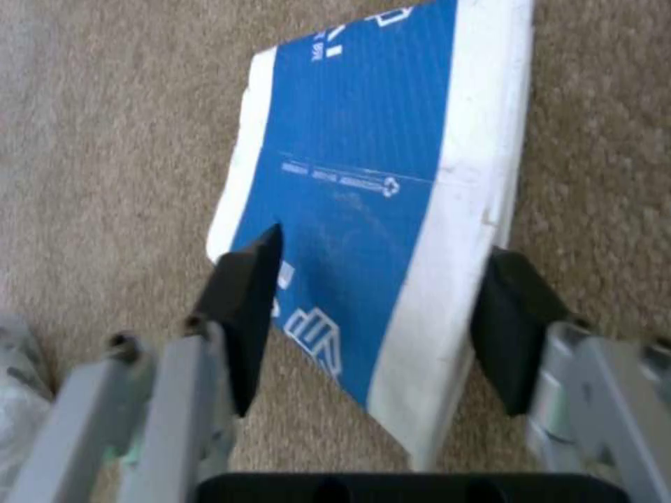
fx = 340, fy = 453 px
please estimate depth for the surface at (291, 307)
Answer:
The camera is 14.2 cm from the surface at (291, 307).
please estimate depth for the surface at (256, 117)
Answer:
The camera is 17.8 cm from the surface at (256, 117).
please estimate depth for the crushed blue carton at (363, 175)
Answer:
The camera is 13.3 cm from the crushed blue carton at (363, 175).
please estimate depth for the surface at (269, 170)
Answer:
The camera is 16.3 cm from the surface at (269, 170).
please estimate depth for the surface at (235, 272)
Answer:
The camera is 9.8 cm from the surface at (235, 272).
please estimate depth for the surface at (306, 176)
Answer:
The camera is 14.9 cm from the surface at (306, 176).
